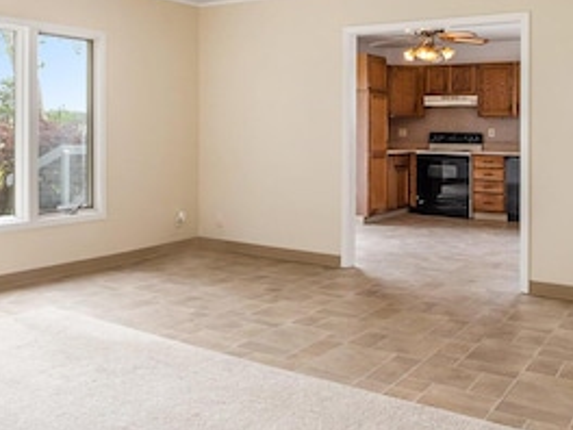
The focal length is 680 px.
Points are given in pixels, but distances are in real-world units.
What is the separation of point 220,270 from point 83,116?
79.0 inches

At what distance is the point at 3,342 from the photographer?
4.23 m

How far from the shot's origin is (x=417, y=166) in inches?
441

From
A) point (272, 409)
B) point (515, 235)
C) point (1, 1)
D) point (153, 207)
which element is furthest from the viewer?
point (515, 235)

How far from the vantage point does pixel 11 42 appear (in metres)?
5.60

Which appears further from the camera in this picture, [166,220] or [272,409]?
[166,220]

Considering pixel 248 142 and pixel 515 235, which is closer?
pixel 248 142

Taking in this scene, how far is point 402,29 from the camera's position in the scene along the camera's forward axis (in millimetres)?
6420

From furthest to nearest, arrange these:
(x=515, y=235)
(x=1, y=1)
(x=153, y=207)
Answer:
(x=515, y=235) > (x=153, y=207) > (x=1, y=1)

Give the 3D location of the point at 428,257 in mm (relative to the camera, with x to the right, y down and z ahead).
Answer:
(1475, 416, 7679)

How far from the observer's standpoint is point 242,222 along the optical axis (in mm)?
7461

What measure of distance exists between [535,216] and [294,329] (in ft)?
7.94

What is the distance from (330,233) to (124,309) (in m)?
2.52

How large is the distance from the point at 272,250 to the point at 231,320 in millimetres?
2350

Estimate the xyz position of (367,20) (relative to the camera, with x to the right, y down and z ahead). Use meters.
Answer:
(0.76, -1.88, 6.53)

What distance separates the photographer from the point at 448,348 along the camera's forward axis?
461 cm

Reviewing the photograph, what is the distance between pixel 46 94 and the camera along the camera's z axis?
5949mm

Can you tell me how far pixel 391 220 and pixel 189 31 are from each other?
4.53m

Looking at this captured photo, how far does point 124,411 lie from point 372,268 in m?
4.03

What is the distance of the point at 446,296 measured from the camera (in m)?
5.98

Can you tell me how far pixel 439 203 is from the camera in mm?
11015

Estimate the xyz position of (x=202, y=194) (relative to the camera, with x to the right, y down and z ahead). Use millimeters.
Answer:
(-967, -246, 7678)

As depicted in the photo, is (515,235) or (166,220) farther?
(515,235)
